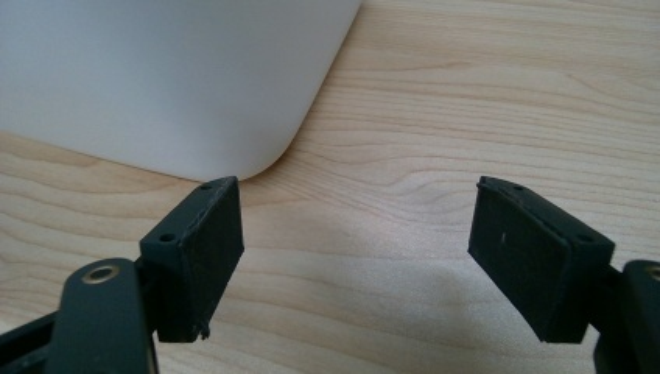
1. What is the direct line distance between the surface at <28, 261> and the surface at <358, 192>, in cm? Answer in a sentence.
Measured in 3D, the distance from the surface at <28, 261> to the surface at <358, 192> is 15.0 cm.
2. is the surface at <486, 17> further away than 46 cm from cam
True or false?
false
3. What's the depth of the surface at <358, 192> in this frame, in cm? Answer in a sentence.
The surface at <358, 192> lies at roughly 14.4 cm from the camera.
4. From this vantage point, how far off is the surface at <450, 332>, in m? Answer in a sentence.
The range from the camera to the surface at <450, 332> is 0.113 m.
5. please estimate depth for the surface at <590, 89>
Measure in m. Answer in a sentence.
The surface at <590, 89> sits 0.153 m from the camera.
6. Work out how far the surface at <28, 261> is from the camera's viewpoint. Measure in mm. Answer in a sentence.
The surface at <28, 261> appears at a camera distance of 150 mm.
